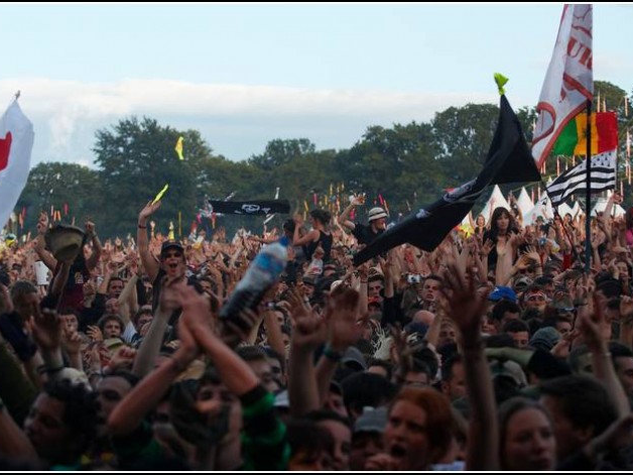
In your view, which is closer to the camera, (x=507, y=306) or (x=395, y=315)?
(x=507, y=306)

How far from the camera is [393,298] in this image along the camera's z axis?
1263 centimetres

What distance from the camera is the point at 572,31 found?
13346 millimetres

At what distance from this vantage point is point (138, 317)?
1211 cm

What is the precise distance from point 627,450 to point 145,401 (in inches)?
71.8

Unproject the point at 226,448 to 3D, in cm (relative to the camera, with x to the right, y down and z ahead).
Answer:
(-32, 76, 573)

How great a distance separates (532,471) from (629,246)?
10781 millimetres

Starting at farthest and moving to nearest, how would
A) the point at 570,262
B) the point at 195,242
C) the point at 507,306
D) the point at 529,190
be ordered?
the point at 529,190, the point at 195,242, the point at 570,262, the point at 507,306

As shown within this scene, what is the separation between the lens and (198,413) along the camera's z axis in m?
5.69

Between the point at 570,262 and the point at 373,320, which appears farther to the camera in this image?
the point at 570,262

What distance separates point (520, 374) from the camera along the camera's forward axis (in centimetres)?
753

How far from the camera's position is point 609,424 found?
6.13m

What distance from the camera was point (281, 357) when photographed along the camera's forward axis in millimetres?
8640

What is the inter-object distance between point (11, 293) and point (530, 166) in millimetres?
4716

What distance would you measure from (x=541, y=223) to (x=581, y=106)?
55.5 feet

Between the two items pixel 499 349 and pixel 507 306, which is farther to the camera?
pixel 507 306

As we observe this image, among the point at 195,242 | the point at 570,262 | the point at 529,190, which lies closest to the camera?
the point at 570,262

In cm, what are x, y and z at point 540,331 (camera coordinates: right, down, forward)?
(136, 57, 967)

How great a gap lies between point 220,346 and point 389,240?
7.18 m

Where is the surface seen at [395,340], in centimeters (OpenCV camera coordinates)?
(38, 50, 771)

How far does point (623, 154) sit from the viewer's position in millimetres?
74882

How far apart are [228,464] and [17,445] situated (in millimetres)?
809

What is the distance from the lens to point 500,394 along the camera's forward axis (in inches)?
280
